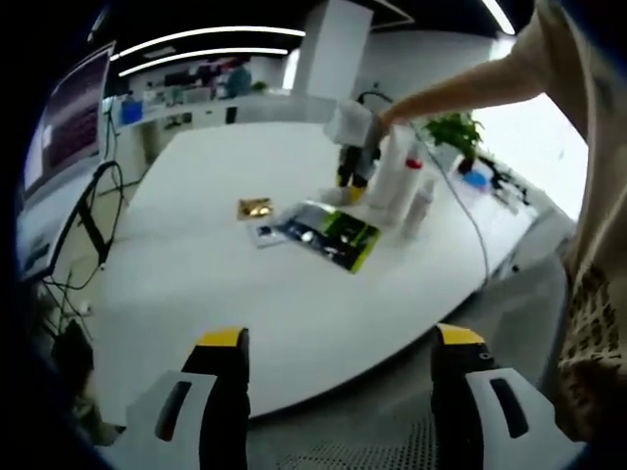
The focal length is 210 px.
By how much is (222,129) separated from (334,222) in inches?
32.72

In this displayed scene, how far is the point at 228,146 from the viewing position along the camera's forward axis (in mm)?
592

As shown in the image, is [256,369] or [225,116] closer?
[256,369]

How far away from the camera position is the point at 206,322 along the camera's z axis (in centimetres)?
18.6

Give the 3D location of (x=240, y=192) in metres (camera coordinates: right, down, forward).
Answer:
(-0.191, -0.099, 0.389)

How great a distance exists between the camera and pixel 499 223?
1.860 ft

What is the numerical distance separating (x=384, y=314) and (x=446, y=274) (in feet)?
0.509

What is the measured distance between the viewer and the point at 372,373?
18.6cm

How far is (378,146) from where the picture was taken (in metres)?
0.339

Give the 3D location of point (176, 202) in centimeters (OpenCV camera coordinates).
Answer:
(-31.8, -7.8, 32.7)

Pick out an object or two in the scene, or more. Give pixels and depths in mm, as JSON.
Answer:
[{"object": "table", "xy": [196, 264], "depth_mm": 238}, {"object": "small flat card", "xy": [265, 233], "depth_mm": 310}, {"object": "gold sachet", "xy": [255, 207], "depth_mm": 357}]

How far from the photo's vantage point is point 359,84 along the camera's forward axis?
273.2 cm

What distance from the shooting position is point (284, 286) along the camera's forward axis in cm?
24.8

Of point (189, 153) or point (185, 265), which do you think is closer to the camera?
point (185, 265)

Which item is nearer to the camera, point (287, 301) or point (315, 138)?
point (287, 301)

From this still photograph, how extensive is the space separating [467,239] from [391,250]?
24.0 centimetres

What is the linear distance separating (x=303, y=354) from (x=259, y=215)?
0.241 m

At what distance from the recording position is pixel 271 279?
252 millimetres
